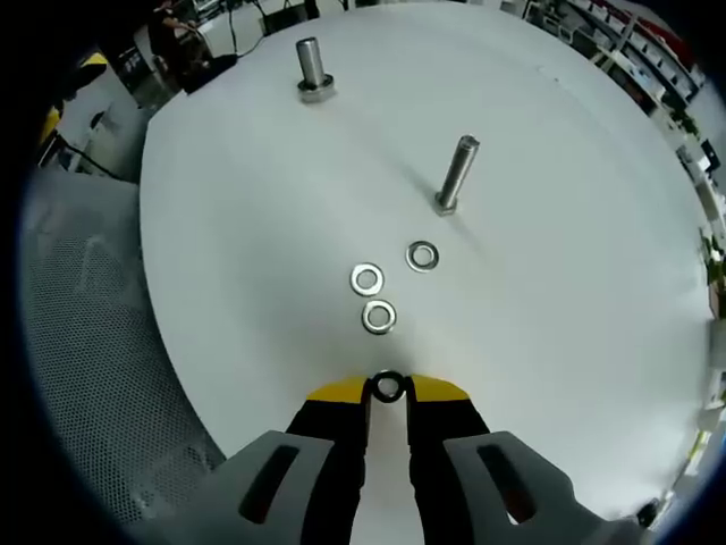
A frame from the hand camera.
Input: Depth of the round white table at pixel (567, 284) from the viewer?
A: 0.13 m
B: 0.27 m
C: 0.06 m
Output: A
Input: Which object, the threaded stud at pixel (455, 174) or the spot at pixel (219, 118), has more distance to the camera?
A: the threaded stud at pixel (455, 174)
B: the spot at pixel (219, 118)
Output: B
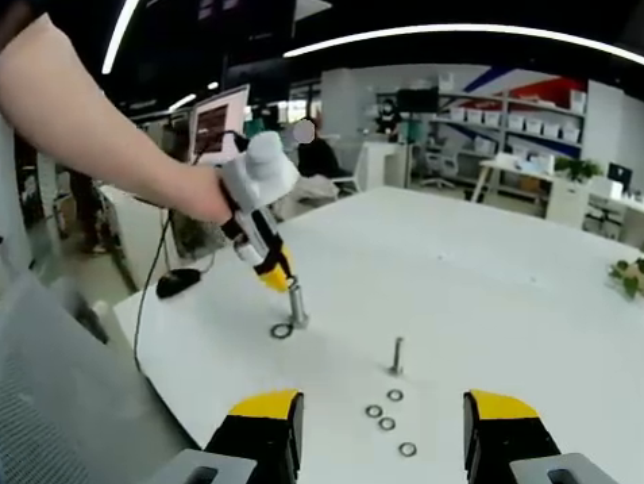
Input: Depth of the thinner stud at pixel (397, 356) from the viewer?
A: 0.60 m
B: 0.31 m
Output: B
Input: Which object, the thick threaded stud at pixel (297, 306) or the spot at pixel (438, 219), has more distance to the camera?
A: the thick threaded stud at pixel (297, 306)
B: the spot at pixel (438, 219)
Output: B
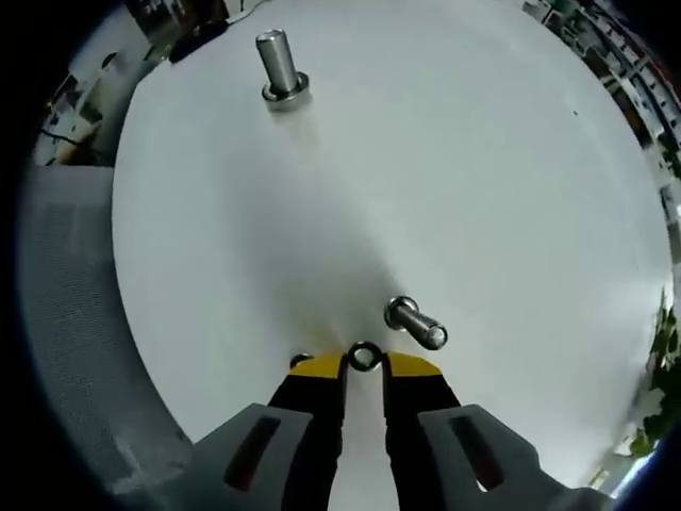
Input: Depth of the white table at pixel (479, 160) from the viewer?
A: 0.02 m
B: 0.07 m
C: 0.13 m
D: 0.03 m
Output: C
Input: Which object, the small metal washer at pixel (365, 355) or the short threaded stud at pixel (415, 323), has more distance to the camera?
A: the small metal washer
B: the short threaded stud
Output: A
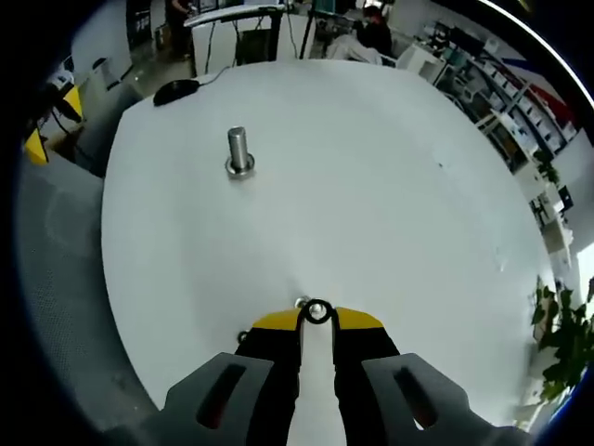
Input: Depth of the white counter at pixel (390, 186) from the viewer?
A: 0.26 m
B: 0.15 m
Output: A
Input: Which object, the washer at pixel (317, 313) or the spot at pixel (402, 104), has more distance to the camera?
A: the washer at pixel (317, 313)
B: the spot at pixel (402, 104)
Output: B
